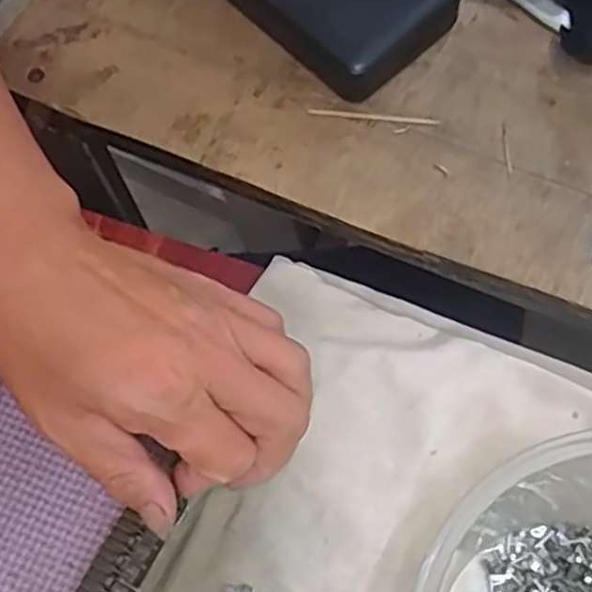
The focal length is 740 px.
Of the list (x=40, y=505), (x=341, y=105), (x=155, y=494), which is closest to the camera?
(x=155, y=494)

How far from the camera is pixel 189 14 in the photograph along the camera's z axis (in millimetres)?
366

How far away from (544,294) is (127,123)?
0.197 metres

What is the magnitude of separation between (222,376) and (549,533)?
146 mm

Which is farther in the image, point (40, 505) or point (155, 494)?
point (40, 505)

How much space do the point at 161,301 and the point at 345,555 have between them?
0.399ft

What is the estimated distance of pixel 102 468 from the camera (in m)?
0.269

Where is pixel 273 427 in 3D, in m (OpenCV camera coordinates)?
(-0.007, 0.048, 0.268)

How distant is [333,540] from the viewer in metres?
0.291

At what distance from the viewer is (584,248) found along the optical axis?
0.304m

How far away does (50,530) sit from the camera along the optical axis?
0.303 metres

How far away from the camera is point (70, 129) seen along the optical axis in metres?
0.363

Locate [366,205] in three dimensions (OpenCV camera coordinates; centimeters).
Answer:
(3.1, -3.9, 31.6)

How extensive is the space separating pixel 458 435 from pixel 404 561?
0.176 feet

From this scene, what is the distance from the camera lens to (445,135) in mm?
329

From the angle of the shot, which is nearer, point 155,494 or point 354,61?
point 155,494

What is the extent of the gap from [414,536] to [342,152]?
16.6cm

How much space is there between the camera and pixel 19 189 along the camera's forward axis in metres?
0.279

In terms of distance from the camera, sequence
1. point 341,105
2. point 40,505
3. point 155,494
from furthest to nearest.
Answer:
point 341,105 → point 40,505 → point 155,494

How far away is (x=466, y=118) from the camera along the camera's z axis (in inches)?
13.02

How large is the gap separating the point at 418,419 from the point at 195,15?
8.67 inches

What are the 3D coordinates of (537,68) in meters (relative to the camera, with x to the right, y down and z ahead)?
(0.114, -0.107, 0.342)

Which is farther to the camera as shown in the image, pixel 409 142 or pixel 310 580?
pixel 409 142
